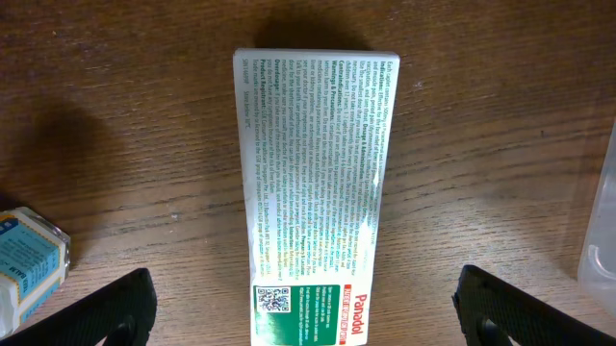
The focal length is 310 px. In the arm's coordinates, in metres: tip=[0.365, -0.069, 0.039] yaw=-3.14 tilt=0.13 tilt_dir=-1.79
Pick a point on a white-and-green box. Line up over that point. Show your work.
White-and-green box: pixel (318, 192)
Spot straight below the gripper: (305, 247)
Offset right in the image ≈ 0.004 m
Offset up in the image ≈ 0.021 m
Image right, in the arm's axes = (cos(yaw), sin(yaw)) = (cos(-3.14), sin(-3.14)) = (-1.000, -0.002)
Image up, in the arm's axes = (-sin(yaw), cos(yaw)) = (0.002, -1.000)
Move = offset right · image right + offset up · image up = 0.004 · (-1.000, -0.002) + 0.021 · (0.002, -1.000) = (-0.004, -0.021) m
Target = tip + move = (0.365, -0.069) + (-0.004, -0.021) = (0.361, -0.090) m
Length of the move = √((-0.004)² + (-0.021)²) = 0.021 m
Lined up to begin with (within 0.02 m)? 0.021 ≥ 0.02, so no
